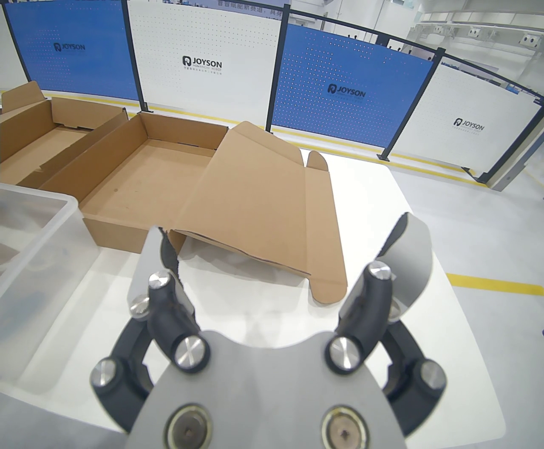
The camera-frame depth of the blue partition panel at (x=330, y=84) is 2027 mm.
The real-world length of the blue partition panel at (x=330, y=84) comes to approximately 1386 mm.
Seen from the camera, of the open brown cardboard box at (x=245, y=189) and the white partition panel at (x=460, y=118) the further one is the white partition panel.
